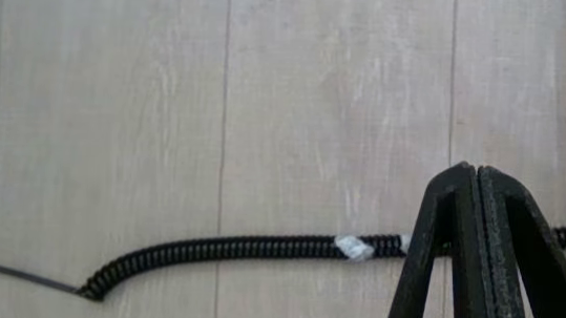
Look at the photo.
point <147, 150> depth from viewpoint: 671 millimeters.
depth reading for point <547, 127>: 612 millimeters.
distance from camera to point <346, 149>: 641 millimeters.
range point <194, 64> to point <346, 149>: 158 millimeters.
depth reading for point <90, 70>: 683 millimeters.
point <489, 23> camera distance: 627 millimeters.
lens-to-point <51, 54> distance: 690 millimeters.
